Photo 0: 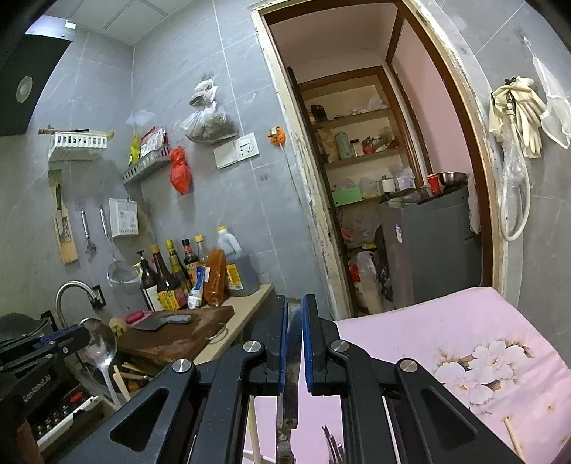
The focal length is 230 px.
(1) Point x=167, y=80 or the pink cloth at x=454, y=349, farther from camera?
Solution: Point x=167, y=80 is further away.
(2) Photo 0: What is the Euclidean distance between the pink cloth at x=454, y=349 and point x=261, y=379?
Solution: About 353mm.
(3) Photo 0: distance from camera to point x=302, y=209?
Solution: Roughly 759mm from the viewpoint.
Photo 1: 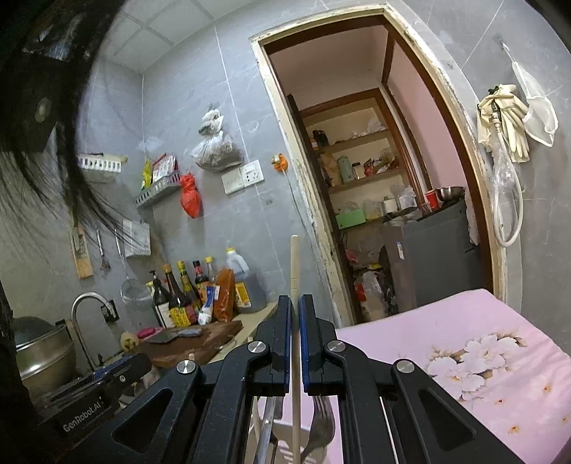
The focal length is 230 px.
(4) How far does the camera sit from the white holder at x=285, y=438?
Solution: Around 114mm.
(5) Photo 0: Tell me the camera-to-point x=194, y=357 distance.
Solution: Approximately 413mm.
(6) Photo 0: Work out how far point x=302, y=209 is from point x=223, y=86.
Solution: That's roughly 588mm.
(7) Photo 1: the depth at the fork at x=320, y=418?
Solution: It's 96mm away.
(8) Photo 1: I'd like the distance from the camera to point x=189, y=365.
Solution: Estimated at 66mm.
